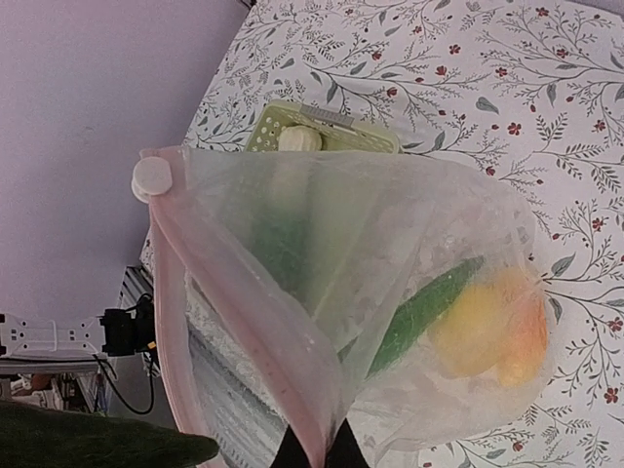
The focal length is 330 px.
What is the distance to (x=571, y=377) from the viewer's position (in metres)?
0.247

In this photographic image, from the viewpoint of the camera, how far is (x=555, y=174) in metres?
0.290

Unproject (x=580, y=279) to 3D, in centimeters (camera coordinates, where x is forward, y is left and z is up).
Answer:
(26.1, -27.2, -4.8)

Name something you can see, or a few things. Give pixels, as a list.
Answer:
- zip-top bag (390, 214)

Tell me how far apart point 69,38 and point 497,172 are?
2.433ft

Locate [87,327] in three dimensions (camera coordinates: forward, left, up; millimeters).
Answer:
(453, 380, -159)

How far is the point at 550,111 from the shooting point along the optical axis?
297 millimetres

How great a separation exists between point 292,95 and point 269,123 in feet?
0.375

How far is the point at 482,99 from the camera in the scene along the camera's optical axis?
1.134 feet

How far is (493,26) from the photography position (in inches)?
13.49

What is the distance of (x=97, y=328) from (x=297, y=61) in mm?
575

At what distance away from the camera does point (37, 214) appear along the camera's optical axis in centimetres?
52.1

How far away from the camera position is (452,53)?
37.3cm

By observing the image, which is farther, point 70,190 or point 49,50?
point 70,190

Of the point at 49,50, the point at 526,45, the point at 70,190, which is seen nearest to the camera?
the point at 526,45

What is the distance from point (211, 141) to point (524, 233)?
0.555 metres

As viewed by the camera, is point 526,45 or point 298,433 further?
point 526,45

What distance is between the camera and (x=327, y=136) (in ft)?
1.450
